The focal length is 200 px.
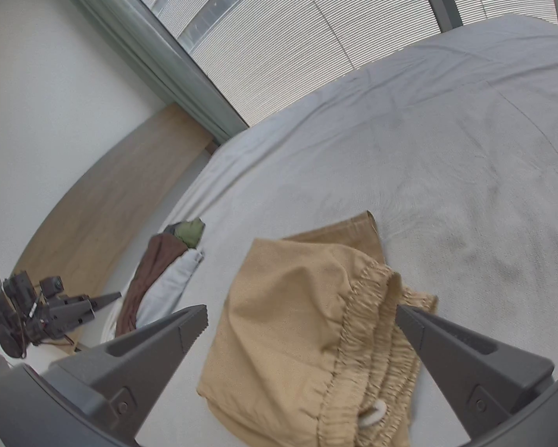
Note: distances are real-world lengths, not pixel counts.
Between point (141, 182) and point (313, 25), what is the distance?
1227mm

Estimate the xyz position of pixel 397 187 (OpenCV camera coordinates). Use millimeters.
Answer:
(161, -47, 244)

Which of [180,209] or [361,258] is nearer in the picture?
[361,258]

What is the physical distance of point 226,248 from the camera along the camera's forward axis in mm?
449

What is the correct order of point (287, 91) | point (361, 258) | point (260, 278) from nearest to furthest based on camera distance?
point (361, 258)
point (260, 278)
point (287, 91)

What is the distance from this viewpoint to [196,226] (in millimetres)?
591

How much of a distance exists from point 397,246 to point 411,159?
0.483 feet

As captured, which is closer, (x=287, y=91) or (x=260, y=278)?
(x=260, y=278)

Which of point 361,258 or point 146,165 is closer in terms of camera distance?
point 361,258

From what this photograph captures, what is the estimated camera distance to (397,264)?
7.48 inches

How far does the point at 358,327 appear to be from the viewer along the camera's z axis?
0.471 ft

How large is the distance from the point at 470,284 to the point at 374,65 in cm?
93.2

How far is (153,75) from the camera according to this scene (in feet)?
3.37

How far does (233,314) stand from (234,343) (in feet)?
0.17

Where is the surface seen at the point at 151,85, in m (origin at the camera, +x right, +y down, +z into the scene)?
(-0.908, -0.920, 1.097)

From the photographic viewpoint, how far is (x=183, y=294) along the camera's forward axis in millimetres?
454

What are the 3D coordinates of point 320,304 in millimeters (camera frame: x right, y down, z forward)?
(36, 74, 175)

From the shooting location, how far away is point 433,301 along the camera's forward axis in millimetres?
137

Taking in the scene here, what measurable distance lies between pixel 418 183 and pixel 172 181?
1.21 m

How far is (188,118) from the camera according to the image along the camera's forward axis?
124.6 centimetres

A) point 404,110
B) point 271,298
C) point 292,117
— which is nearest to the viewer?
point 271,298

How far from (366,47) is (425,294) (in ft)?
3.89

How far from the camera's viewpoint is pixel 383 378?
5.14 inches
